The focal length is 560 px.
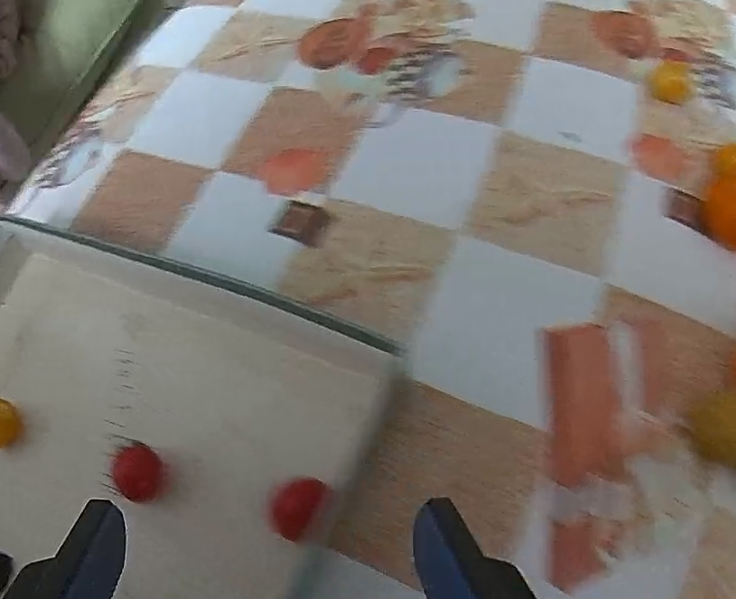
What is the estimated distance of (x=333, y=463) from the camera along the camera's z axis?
0.186 m

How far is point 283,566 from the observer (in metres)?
0.170

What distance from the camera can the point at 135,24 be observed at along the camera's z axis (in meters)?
0.699

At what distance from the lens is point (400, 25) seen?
0.305 meters

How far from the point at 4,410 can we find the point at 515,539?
0.209 m

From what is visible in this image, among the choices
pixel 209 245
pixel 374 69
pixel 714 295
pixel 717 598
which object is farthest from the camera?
pixel 374 69

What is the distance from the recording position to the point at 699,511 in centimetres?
16.2

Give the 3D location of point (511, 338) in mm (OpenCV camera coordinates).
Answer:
(54, 13, 203)

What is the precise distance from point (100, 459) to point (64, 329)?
69 mm

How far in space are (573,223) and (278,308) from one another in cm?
13.0

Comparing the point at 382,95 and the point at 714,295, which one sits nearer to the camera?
the point at 714,295

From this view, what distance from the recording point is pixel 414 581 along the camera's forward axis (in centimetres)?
16.6

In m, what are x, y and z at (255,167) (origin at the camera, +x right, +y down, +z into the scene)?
(-0.053, -0.065, 0.264)

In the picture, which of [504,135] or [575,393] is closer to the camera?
[575,393]

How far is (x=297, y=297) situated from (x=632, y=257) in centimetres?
14.1

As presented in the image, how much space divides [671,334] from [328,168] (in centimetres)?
16.6

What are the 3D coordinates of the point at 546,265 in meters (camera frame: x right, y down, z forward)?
(0.072, -0.015, 0.216)

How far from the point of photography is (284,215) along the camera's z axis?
24.6cm

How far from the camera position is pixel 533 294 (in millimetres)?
210

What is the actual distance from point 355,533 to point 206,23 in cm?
32.3

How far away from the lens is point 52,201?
0.270 m

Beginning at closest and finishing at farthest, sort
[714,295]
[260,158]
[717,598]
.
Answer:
[717,598] → [714,295] → [260,158]
